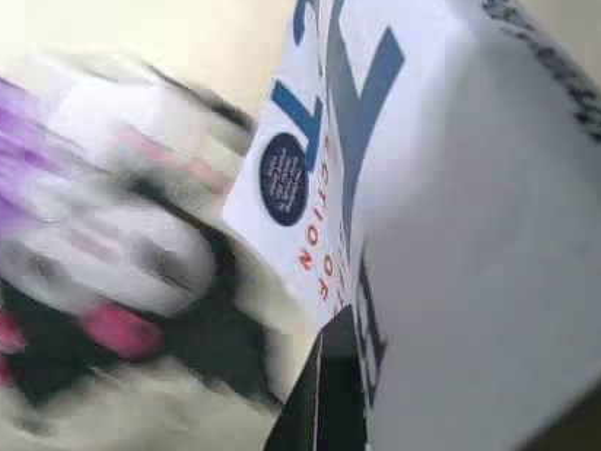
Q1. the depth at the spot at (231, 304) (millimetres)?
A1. about 345 millimeters

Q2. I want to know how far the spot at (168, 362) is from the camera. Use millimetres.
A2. about 375 millimeters

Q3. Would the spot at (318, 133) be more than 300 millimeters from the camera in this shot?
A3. no

